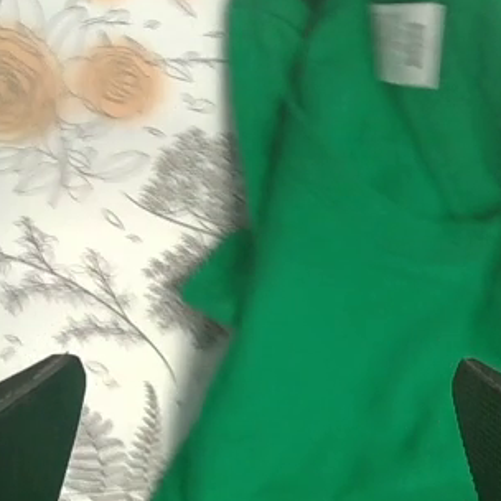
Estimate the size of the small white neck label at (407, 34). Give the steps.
Actual size ≈ 3.0 cm
Endpoints: (407, 4), (407, 84)
Apparent size = 84 - 4 = 80 px
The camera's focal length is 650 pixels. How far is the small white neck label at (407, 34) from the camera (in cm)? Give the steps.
Depth = focal length * actual size / apparent size = 650 * 3.0 / 80 = 24.4 cm
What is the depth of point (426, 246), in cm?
29.5
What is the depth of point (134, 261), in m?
0.254
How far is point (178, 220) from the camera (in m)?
0.259
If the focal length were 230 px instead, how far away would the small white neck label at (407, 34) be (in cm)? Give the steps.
Depth = focal length * actual size / apparent size = 230 * 3.0 / 80 = 8.6 cm
